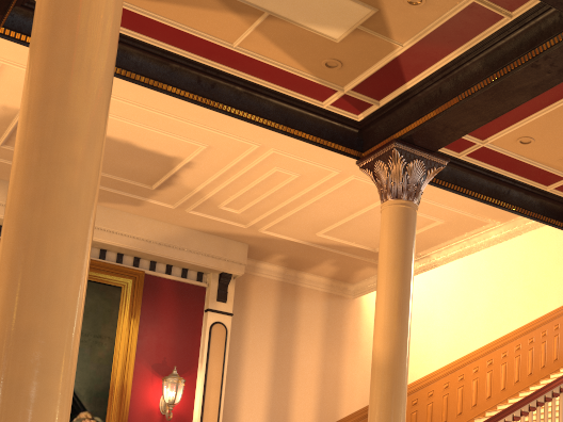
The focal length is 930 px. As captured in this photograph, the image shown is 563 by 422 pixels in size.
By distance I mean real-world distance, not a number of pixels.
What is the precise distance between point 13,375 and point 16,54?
5971 millimetres

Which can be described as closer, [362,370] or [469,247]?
[469,247]

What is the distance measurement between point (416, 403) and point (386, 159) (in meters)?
6.76

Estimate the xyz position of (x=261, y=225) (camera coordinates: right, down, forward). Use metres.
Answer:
(-0.26, 0.20, 12.56)

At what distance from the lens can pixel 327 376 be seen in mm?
14025

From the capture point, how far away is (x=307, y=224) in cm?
1237

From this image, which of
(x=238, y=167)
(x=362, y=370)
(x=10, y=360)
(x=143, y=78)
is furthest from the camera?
(x=362, y=370)

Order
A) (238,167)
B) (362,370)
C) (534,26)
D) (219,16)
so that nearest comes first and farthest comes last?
(534,26) < (219,16) < (238,167) < (362,370)

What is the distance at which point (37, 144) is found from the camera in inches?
157

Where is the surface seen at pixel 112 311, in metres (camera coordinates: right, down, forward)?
(-2.19, 1.33, 12.44)

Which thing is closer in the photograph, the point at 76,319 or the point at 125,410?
the point at 76,319

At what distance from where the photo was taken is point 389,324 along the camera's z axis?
853cm

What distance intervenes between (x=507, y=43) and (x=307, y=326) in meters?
7.27

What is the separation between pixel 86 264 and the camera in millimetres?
3950

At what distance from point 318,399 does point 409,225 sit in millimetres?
5646

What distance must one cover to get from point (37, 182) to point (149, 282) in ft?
29.6

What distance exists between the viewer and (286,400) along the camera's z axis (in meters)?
13.6

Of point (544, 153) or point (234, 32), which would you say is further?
point (544, 153)

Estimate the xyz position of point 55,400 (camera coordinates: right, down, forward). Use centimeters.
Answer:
(-87, 74, 367)

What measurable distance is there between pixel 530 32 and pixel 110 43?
13.9 ft

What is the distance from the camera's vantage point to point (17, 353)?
3.66 metres

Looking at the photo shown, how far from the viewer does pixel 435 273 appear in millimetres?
15634

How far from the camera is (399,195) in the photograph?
8.98 m
